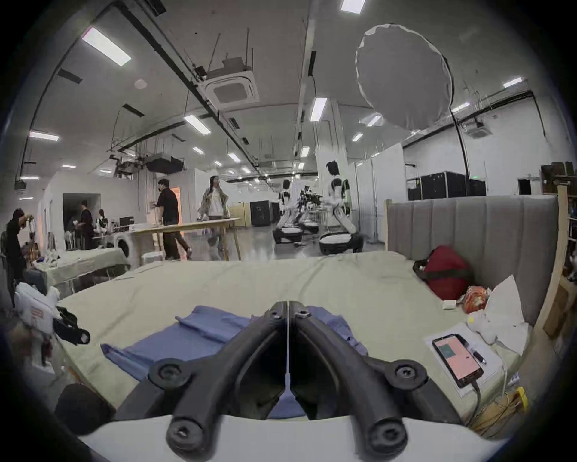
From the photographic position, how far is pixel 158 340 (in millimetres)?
329

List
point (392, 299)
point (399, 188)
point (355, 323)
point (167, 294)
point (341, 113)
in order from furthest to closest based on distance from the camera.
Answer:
point (341, 113)
point (399, 188)
point (167, 294)
point (392, 299)
point (355, 323)

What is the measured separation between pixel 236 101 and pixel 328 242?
3442 mm

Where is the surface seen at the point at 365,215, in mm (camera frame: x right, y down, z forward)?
(1807, -375, 3714)

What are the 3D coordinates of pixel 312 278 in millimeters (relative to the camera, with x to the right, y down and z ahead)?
(116, 232, 806)

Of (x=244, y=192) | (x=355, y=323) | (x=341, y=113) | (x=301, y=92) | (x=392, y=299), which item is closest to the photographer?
(x=355, y=323)

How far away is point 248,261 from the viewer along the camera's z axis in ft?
3.950

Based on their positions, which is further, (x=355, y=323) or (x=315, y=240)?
(x=315, y=240)

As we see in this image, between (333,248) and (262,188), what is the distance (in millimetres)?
6316

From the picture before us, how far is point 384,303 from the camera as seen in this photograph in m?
0.496

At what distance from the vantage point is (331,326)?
1.310 ft

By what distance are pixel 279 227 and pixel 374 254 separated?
3.199 m

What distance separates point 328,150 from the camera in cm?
577.8

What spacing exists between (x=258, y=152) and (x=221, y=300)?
897.5 cm

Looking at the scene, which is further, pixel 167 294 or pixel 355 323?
pixel 167 294

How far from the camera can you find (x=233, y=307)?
568 millimetres

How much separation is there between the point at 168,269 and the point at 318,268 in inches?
41.22

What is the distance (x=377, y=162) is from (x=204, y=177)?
716.6 cm

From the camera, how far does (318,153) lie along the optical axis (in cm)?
585.5

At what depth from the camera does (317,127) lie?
18.691 feet

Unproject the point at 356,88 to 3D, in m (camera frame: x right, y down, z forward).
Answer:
(2.462, -5.136, 4.396)

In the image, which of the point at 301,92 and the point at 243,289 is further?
the point at 301,92

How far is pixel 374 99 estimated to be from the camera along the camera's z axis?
3.358 ft
